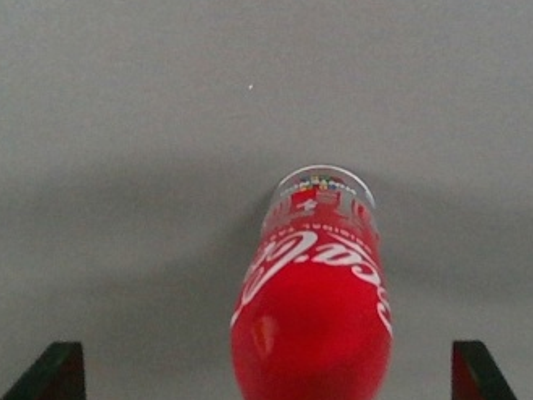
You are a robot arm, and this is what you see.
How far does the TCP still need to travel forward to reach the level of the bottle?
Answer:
Roughly 13 mm.
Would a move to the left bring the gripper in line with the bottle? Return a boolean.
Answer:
False
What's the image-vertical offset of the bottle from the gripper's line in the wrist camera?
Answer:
Up by 6 mm.
